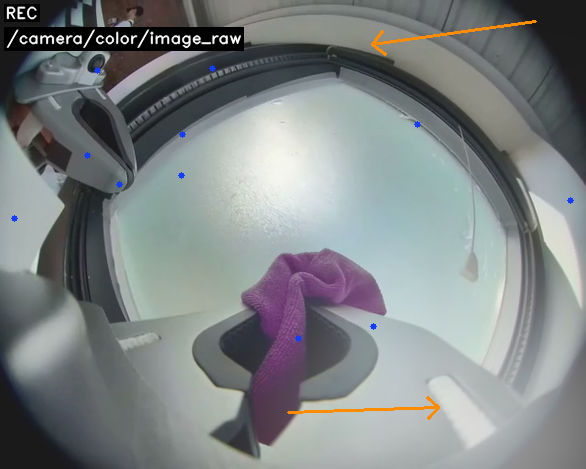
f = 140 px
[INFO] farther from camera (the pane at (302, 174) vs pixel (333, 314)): pane at (302, 174)
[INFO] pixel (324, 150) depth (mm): 193
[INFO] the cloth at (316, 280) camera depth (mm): 93
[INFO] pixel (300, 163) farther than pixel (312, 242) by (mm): 33
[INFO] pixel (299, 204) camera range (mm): 163
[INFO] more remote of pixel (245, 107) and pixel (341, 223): pixel (245, 107)
